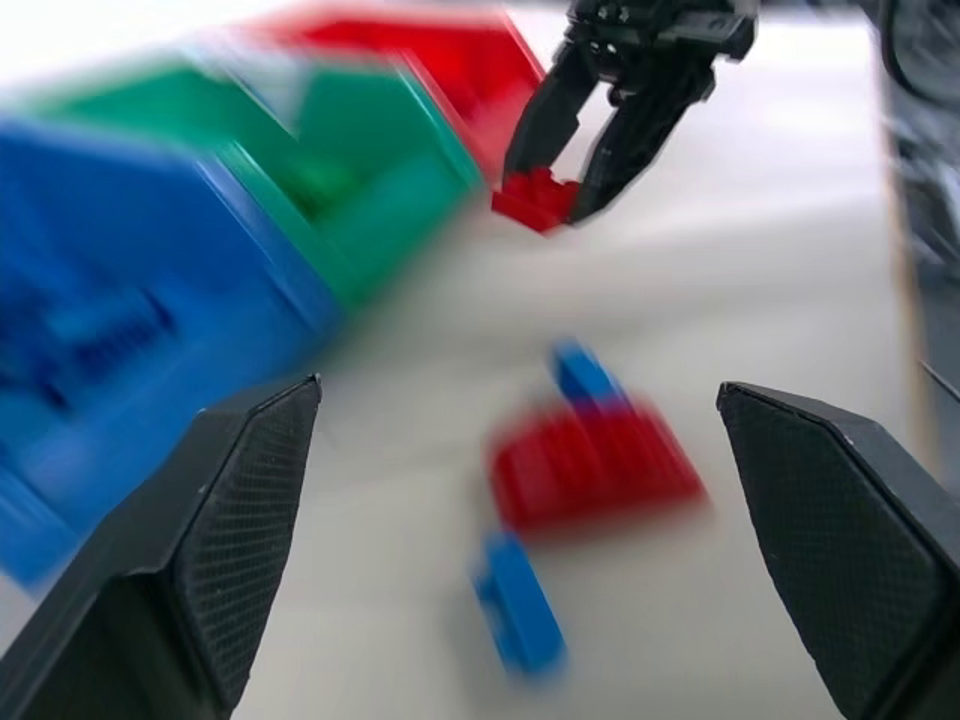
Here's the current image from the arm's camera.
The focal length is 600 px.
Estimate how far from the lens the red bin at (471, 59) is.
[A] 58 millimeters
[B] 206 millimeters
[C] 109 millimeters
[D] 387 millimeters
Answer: D
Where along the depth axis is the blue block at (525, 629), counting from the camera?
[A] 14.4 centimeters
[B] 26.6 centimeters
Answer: A
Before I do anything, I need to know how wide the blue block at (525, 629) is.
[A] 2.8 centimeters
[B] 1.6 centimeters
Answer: B
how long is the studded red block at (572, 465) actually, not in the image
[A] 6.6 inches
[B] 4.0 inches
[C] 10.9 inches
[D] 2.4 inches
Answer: D
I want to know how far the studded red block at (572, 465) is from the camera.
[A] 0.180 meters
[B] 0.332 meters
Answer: A
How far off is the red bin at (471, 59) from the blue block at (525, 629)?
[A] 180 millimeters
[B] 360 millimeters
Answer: B
